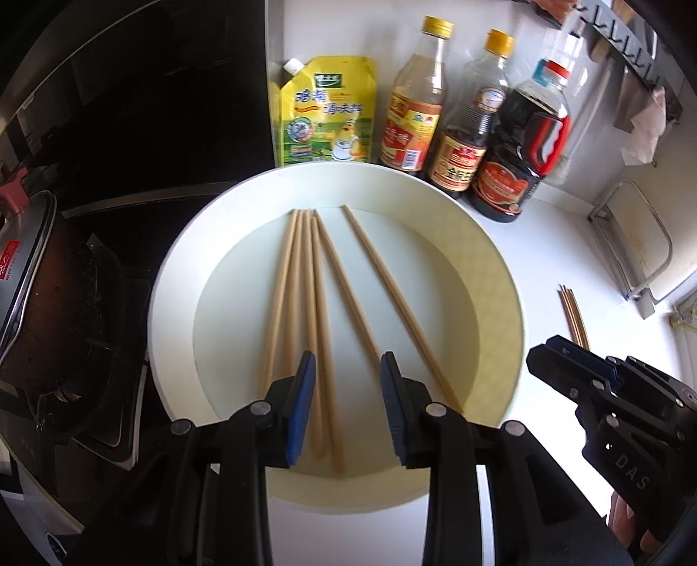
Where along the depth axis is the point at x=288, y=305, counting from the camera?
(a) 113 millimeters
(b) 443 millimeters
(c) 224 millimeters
(c)
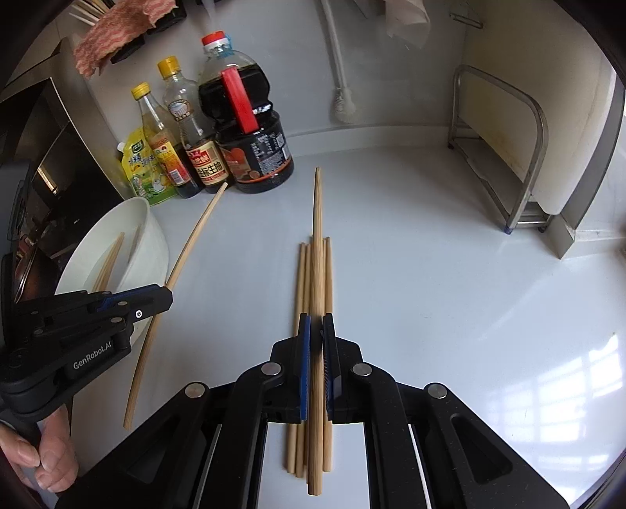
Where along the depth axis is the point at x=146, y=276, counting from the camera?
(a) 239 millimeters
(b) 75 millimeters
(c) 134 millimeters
(a)
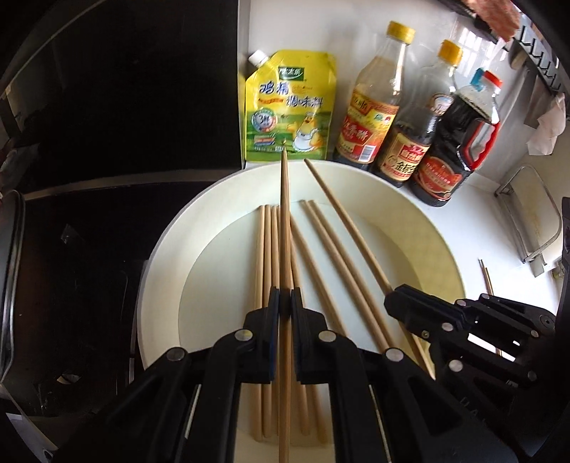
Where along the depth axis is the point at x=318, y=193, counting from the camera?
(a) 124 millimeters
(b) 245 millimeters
(b)
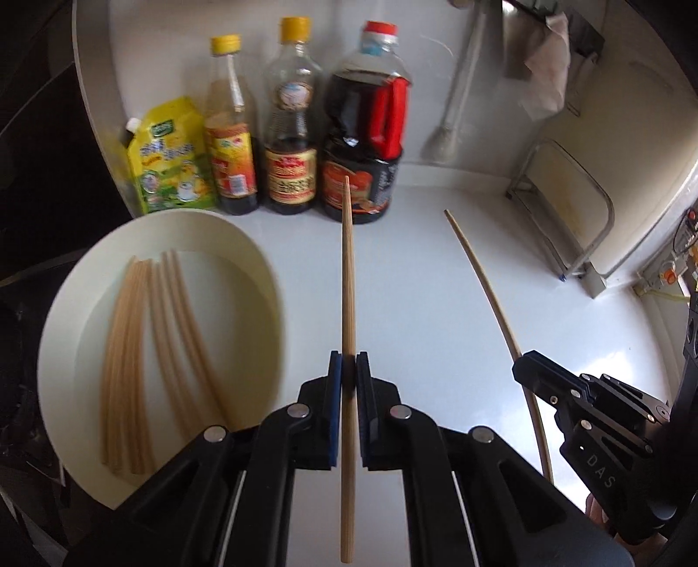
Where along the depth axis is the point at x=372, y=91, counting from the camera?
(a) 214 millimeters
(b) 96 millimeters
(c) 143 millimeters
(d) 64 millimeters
(a)
